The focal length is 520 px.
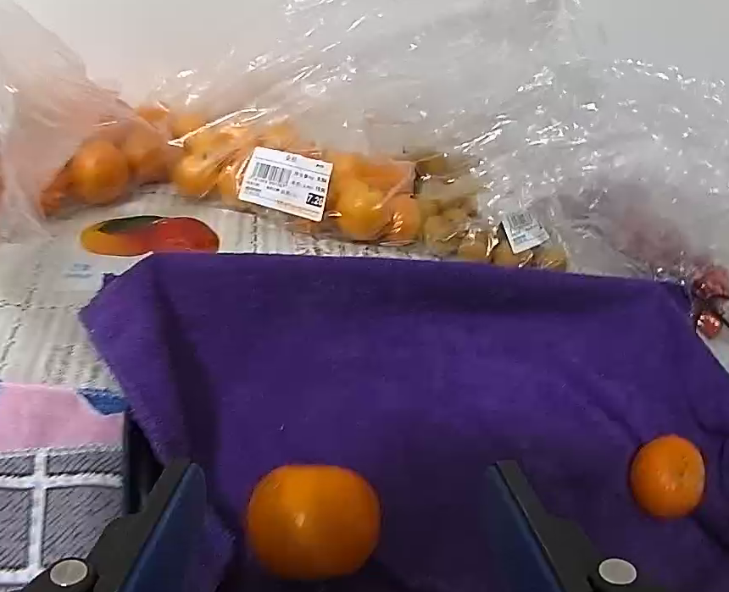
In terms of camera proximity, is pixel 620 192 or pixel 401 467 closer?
pixel 401 467

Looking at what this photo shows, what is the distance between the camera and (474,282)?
0.28m

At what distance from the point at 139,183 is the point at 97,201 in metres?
0.04

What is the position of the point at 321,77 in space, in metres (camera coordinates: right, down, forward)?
(-0.026, -0.139, 0.310)

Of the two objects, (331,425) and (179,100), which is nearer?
(331,425)

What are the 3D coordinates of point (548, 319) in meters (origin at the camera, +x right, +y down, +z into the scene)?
(0.111, 0.013, 0.303)

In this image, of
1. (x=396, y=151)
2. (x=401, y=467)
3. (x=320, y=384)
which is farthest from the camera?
(x=396, y=151)

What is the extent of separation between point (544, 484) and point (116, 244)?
0.26 meters

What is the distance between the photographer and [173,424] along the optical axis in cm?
17.0

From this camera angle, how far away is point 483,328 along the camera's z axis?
0.29m

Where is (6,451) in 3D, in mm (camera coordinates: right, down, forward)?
(-143, 60, 165)

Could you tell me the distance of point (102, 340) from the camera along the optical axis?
0.604ft

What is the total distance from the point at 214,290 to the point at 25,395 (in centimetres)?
9.9

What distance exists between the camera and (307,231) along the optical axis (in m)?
0.32

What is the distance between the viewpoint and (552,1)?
0.35m

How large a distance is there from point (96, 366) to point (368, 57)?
9.59 inches

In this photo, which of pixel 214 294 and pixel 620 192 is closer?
pixel 214 294

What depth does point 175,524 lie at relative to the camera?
8.3 cm

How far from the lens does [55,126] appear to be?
242 millimetres

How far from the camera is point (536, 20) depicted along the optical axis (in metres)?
0.34

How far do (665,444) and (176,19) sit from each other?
40.0 cm

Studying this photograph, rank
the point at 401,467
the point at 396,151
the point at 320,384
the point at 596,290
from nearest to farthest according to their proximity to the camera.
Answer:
the point at 401,467, the point at 320,384, the point at 596,290, the point at 396,151

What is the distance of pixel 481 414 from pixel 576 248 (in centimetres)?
16.9
